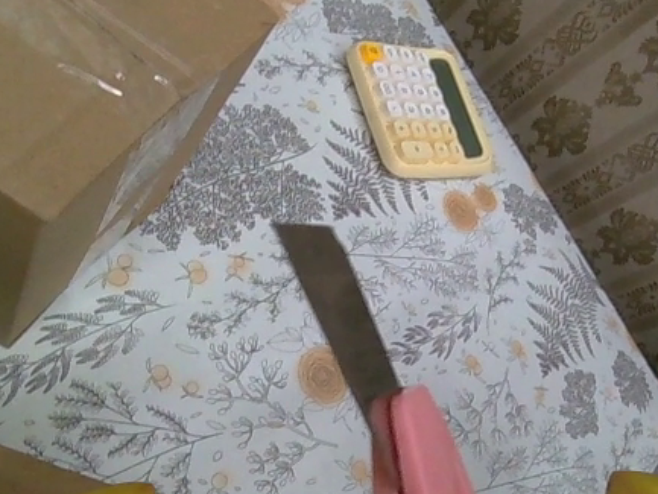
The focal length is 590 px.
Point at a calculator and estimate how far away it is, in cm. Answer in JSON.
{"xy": [414, 91], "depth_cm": 51.4}
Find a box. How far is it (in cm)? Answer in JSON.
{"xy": [60, 64], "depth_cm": 18.4}
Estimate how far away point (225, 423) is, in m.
0.35
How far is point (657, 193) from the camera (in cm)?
60.4
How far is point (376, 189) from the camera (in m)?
0.48
